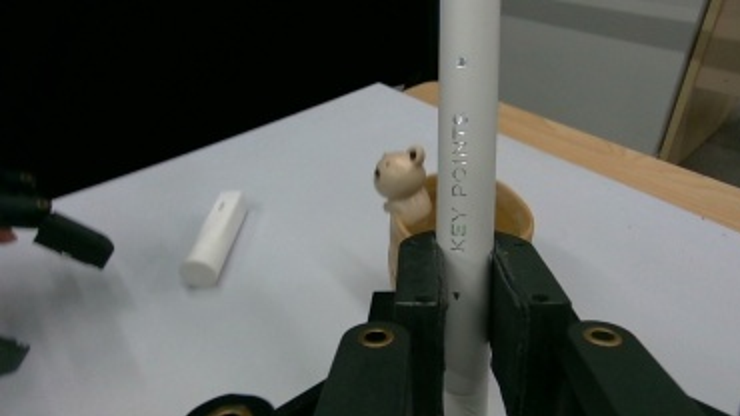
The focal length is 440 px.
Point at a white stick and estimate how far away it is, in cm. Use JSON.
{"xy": [469, 275], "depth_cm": 9.3}
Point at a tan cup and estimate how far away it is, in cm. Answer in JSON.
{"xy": [513, 215], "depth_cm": 23.1}
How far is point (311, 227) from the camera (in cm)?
34.4
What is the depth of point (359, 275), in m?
0.300
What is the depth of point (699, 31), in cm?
115.2
